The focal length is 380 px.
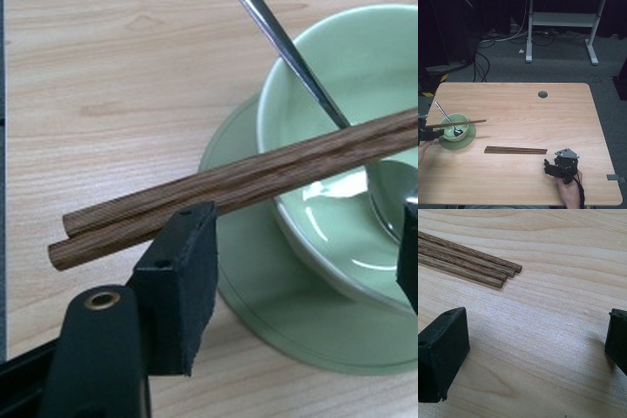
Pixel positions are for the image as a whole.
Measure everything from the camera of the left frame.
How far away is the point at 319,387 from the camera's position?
15.3 centimetres

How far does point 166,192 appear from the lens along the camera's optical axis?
0.102 metres

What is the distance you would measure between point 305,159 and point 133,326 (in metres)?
0.068

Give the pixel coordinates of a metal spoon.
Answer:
(312, 82)

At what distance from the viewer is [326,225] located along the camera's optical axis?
16.7 centimetres

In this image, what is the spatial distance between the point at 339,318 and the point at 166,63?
0.165 metres

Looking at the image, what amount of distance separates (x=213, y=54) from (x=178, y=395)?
0.587 feet

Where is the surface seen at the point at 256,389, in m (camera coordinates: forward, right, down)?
(0.154, 0.020, 0.074)

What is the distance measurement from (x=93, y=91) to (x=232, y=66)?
3.04 inches

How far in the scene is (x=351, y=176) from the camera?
172mm

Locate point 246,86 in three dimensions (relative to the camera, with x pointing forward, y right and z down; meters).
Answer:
(0.213, 0.022, -0.069)

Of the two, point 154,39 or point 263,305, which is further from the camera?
point 154,39

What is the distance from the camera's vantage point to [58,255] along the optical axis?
0.100m

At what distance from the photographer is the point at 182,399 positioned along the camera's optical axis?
0.510 feet

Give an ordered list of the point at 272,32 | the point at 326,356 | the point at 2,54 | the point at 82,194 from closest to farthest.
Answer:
the point at 272,32, the point at 326,356, the point at 82,194, the point at 2,54

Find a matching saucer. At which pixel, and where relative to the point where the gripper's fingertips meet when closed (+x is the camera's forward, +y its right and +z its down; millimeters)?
(251, 288), offset (56, -9, 27)

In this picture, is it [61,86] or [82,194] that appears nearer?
[82,194]

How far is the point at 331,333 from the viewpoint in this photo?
0.514 ft

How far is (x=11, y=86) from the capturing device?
0.219 metres
